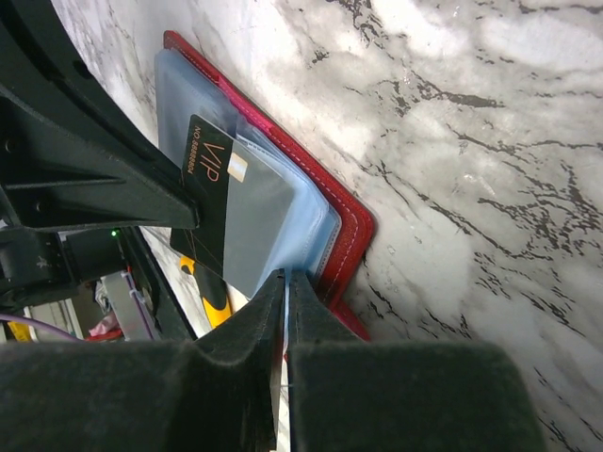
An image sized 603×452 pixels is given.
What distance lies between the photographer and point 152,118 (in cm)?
26.3

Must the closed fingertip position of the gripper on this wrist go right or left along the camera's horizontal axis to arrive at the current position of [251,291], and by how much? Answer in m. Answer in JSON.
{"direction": "left", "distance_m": 0.021}

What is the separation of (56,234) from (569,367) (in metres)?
0.488

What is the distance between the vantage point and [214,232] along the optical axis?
18.3cm

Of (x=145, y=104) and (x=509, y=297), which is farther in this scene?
(x=145, y=104)

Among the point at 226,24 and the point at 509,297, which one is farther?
the point at 226,24

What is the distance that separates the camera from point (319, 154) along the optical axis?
0.128 meters

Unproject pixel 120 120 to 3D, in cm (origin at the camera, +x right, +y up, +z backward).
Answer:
(-8.2, 4.9, -16.4)

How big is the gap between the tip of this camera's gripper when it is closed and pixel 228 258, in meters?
0.050

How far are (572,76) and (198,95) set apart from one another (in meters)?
0.133

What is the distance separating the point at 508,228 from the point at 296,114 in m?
0.080

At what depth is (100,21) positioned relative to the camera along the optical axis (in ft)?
0.982

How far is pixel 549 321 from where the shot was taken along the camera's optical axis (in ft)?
0.268

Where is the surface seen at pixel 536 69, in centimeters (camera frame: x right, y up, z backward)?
(4.5, 3.1, -7.0)

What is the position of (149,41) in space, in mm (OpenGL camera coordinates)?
(-96, 115, -225)

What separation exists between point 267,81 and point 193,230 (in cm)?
9.0

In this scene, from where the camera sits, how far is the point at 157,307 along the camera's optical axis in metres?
0.436

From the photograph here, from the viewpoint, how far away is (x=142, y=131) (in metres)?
0.291

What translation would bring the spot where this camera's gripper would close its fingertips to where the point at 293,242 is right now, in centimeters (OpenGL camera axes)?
(0.2, 1.4, 0.9)

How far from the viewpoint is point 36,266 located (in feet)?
1.259

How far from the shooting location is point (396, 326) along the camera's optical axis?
0.122 meters

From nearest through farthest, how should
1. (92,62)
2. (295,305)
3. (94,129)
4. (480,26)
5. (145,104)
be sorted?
(480,26) → (295,305) → (94,129) → (145,104) → (92,62)

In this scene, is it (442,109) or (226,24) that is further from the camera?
(226,24)

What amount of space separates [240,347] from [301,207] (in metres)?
0.066

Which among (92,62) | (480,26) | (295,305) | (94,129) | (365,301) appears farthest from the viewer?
(92,62)

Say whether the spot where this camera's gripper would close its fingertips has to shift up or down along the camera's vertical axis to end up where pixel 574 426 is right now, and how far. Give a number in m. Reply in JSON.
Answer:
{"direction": "down", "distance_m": 0.026}

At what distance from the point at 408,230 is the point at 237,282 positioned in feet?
0.358
